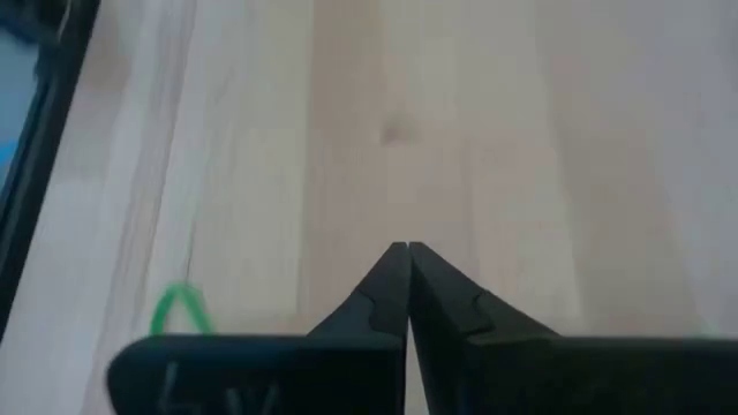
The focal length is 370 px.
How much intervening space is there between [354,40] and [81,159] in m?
0.21

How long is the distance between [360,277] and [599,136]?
0.15m

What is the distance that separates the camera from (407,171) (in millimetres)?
213

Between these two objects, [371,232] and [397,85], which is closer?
[371,232]

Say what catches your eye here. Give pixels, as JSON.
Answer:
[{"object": "green band", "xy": [179, 306]}]

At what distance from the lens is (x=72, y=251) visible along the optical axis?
23.7 centimetres

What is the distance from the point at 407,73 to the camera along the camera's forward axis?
233 millimetres

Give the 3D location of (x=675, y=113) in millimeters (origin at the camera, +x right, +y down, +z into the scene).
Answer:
(163, -49, 196)

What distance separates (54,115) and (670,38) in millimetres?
407

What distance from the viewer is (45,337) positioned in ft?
0.73

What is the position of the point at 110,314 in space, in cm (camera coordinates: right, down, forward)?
(-15.1, 6.3, 21.9)

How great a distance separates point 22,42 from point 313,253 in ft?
0.88

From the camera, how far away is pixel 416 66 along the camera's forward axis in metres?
0.23

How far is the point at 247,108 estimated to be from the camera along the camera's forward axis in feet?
0.81

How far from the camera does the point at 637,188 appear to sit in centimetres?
18.8

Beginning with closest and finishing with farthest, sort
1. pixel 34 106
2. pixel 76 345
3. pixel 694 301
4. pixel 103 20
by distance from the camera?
pixel 694 301
pixel 76 345
pixel 34 106
pixel 103 20

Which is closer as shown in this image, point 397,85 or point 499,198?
point 499,198

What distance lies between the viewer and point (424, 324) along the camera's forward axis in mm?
84
